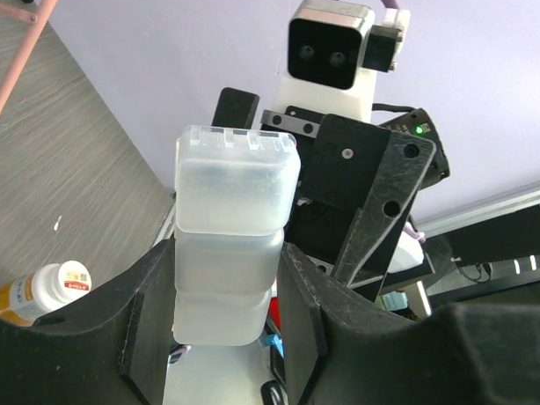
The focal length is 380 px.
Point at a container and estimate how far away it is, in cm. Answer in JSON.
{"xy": [237, 164], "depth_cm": 11.0}
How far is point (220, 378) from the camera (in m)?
0.723
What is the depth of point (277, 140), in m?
0.121
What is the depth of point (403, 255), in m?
0.463
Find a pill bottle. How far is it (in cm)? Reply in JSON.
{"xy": [40, 291], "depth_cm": 36.6}
